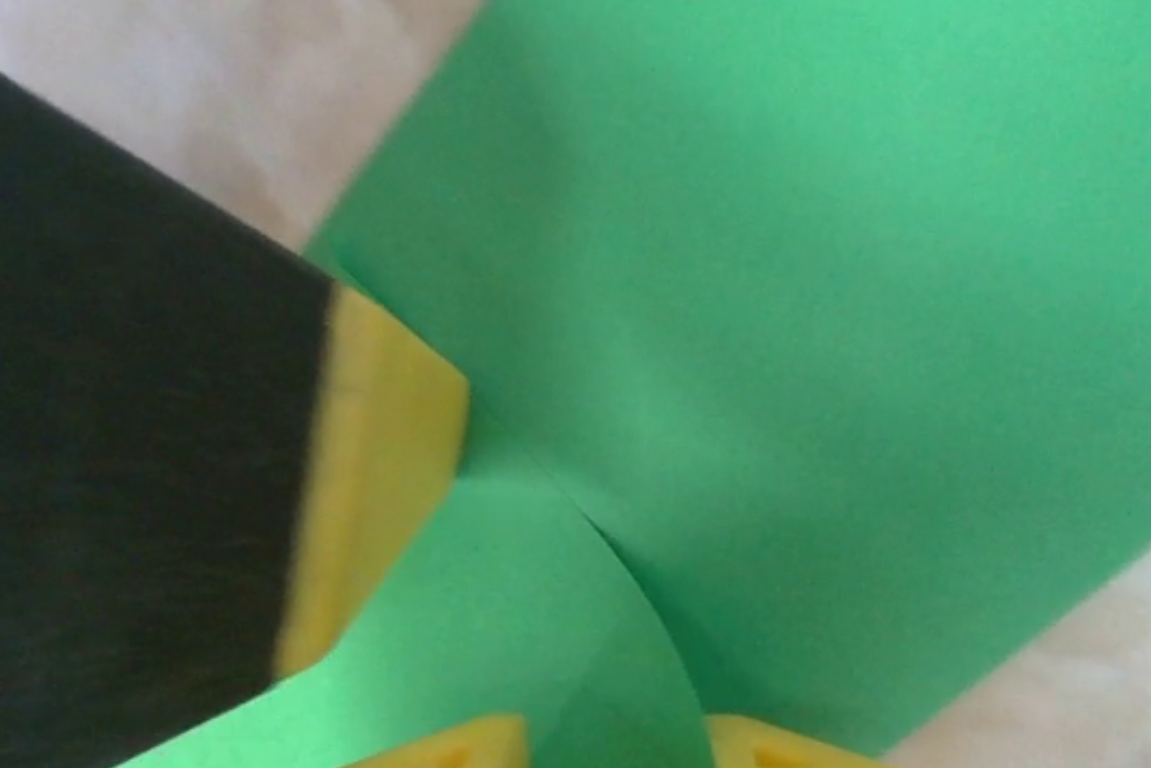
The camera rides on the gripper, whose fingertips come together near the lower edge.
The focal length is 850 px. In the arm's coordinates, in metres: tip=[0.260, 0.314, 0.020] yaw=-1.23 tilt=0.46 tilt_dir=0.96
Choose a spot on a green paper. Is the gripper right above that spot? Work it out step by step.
Green paper: at (509, 613)
Spot straight below the gripper: (626, 734)
Error right in the image ≈ -0.016 m
Error up in the image ≈ 0.013 m
Image right, in the arm's axes = (cos(yaw), sin(yaw)) = (cos(-1.23), sin(-1.23)) = (0.334, -0.942)
Image up, in the arm's axes = (-sin(yaw), cos(yaw)) = (0.942, 0.334)
Move = error right × image right + error up × image up = -0.016 × (0.334, -0.942) + 0.013 × (0.942, 0.334) = (0.007, 0.019) m
New position = tip + move = (0.260, 0.314) + (0.007, 0.019) = (0.267, 0.333) m
Length of the move = √(0.007² + 0.019²) = 0.02025 m
Lined up (within 0.02 m)? 0.02025 ≥ 0.02, so no
